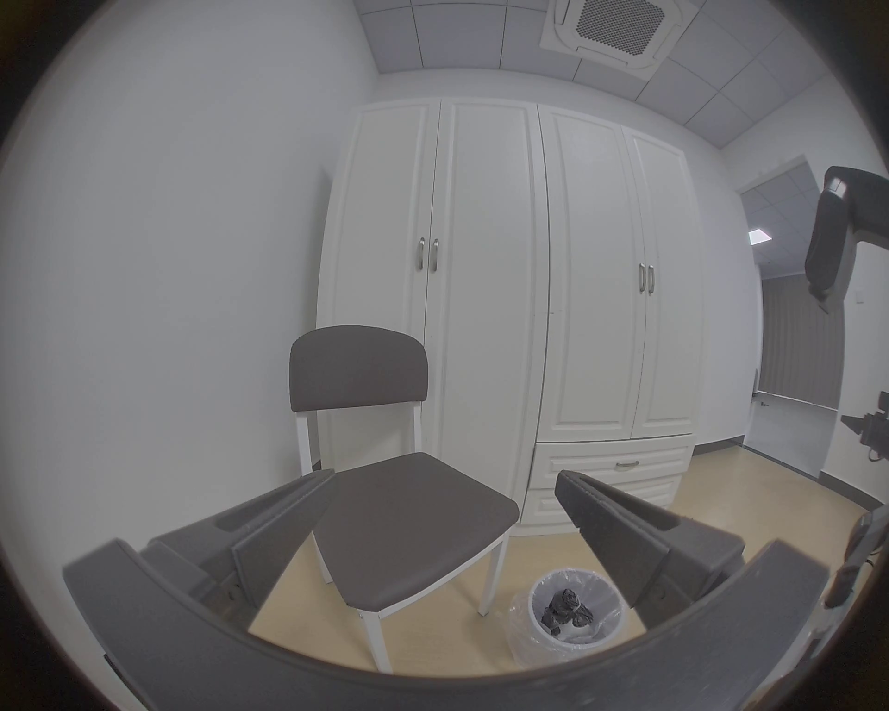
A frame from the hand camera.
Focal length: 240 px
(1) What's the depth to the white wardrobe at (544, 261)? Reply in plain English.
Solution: Close to 28.6 in.
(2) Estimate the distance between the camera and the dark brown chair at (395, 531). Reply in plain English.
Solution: 14.6 in from the camera.
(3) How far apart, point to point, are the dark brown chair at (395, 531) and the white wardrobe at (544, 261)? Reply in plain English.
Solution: Approximately 32.8 in.
